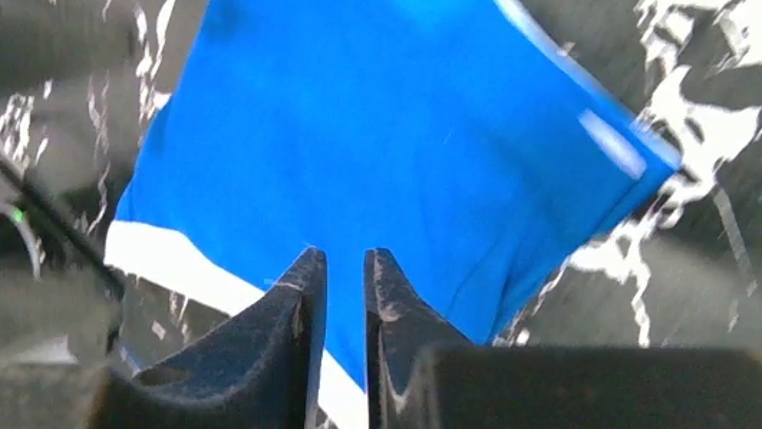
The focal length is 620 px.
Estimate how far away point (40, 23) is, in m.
0.17
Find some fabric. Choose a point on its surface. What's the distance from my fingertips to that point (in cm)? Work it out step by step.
Where the fingertips would meet: pixel (341, 262), depth ≈ 14.9 cm
Fabric: pixel (383, 118), depth ≈ 22.6 cm
Ahead = object depth − fingertip depth = 22.6 − 14.9 = 7.7 cm
Right of the fingertips ≈ 1.1 cm
Down from the fingertips ≈ -4.3 cm
Total distance = √(ahead² + right² + down²) = √(7.7² + 1.1² + (-4.3)²) = 8.9 cm
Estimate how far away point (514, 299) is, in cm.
21.5
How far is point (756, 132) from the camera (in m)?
0.16
